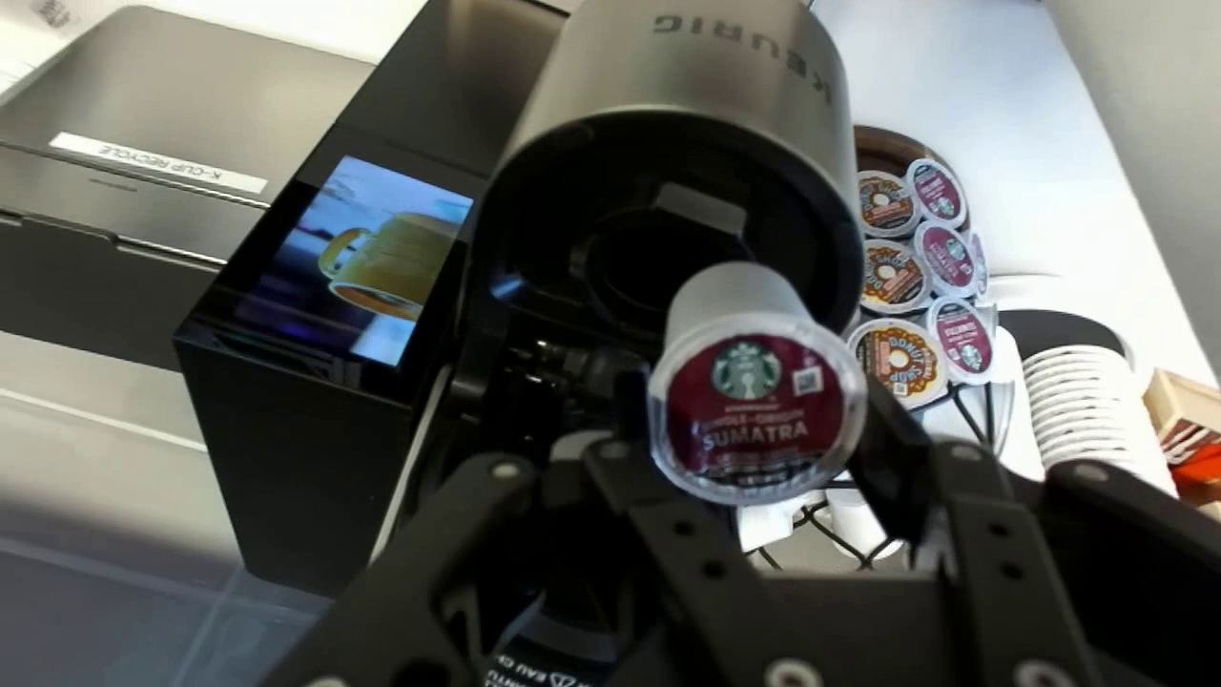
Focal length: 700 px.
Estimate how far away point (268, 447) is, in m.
0.27
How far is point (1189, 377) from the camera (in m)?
0.62
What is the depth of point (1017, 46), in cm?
43.5
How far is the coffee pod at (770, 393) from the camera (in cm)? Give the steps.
Actual size ≈ 4.6 cm
Edge pixels: (659, 359), (865, 423)
Size in the image = sqrt((865 - 659)^2 + (423 - 359)^2) = 216 px
Depth = focal length * actual size / size in the image = 700 * 4.6 / 216 = 14.9 cm
